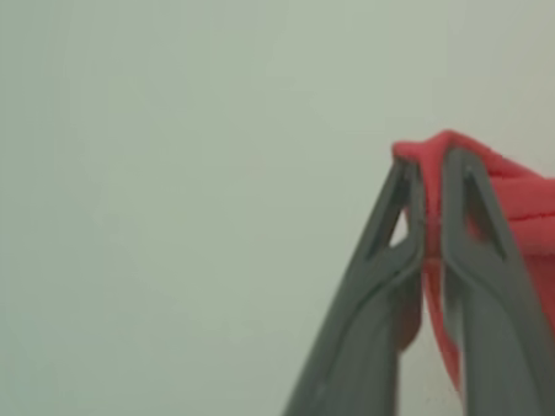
Can you tell how far the surface at (252, 362) is from the camera (centimetres)?
Depth: 25.2 cm.

how far away is the surface at (6, 122) from the camera in this shot
I need it in centimetres.
Looks like 24.3 cm.

Depth difference? the surface at (416, 22) vs. the surface at (107, 223). I need it in centimetres.
4.8 cm.

